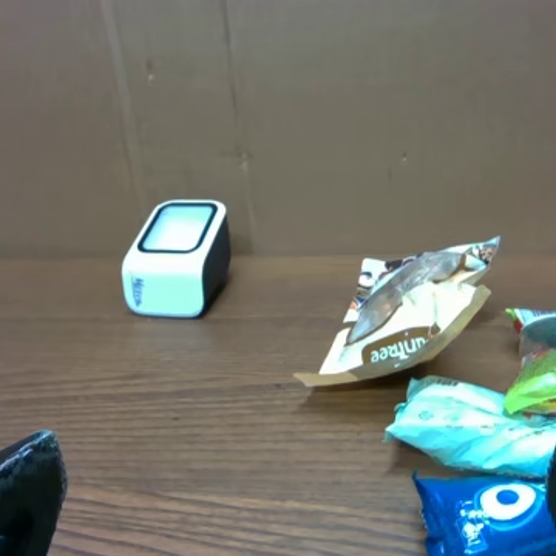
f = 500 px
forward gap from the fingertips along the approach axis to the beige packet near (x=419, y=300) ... 287 millimeters
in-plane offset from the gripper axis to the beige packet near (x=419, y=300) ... right 91 millimeters, then down 114 millimeters
